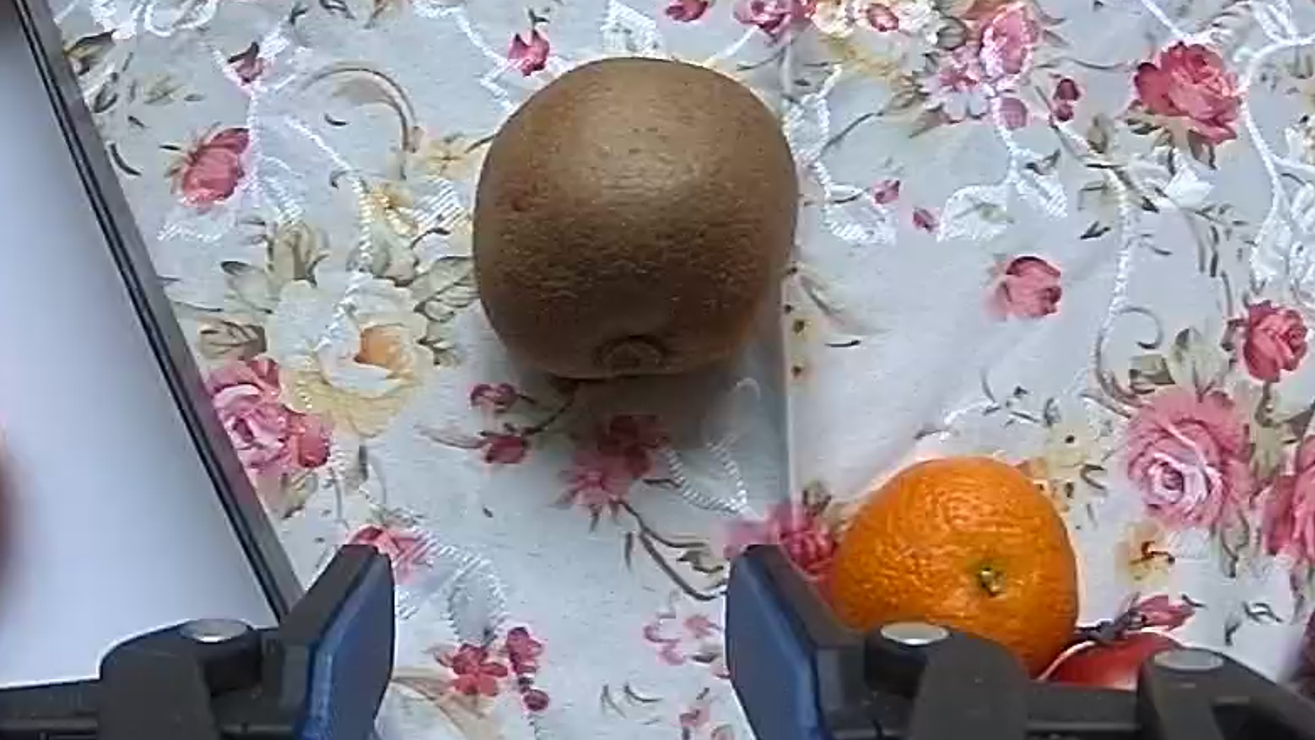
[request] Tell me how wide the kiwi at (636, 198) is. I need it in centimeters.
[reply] Best guess: 5.0 cm.
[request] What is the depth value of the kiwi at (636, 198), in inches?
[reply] I'd estimate 7.3 in.
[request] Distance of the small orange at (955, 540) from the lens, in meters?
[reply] Roughly 0.181 m from the viewpoint.
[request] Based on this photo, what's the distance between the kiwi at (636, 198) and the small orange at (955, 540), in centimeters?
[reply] About 7.1 cm.
